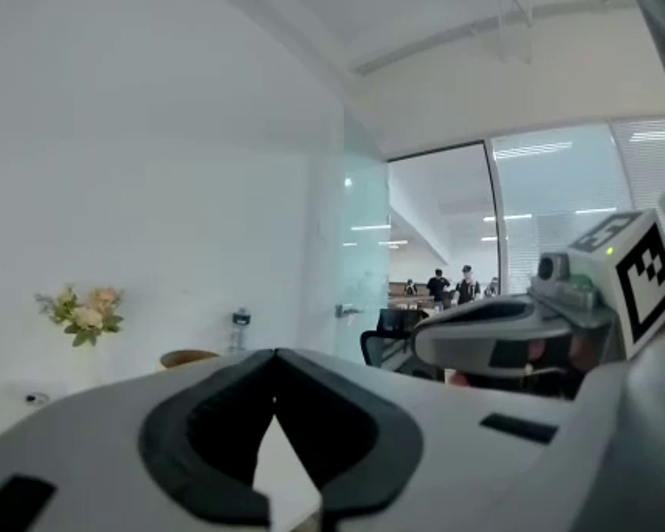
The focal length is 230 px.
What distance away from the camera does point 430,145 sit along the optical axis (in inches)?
73.62

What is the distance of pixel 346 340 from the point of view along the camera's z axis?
1.413 m

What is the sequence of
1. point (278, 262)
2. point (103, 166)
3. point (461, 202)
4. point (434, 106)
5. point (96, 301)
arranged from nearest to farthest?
point (96, 301), point (103, 166), point (278, 262), point (434, 106), point (461, 202)

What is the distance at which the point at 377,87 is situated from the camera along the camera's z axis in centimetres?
205.5

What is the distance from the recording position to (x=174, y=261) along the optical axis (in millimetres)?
637

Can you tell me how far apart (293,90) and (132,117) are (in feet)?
3.017

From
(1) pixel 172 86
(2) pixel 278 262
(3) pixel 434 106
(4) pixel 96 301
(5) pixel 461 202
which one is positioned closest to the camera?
(4) pixel 96 301

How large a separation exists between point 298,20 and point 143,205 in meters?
1.924

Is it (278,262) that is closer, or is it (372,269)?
(278,262)

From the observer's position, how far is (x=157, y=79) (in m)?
0.496

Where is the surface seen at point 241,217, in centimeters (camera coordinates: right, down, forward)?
(-35.6, -18.8, 85.4)

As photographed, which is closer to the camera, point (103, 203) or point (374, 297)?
point (103, 203)

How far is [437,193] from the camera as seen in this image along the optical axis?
3903 millimetres

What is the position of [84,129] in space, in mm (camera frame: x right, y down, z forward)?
(-674, -377, 346)

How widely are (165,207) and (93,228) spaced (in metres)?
0.232

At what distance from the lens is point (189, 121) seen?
62.7cm

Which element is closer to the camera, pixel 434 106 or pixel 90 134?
pixel 90 134

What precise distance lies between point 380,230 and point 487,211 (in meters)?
3.112

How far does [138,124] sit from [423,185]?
3.727m

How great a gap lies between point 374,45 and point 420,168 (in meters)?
1.868

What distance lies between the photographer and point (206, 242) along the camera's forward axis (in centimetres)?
73.4

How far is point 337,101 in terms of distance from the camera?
1.470 m

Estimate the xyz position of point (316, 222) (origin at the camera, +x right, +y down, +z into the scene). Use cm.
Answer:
(-8.0, -23.8, 127.5)
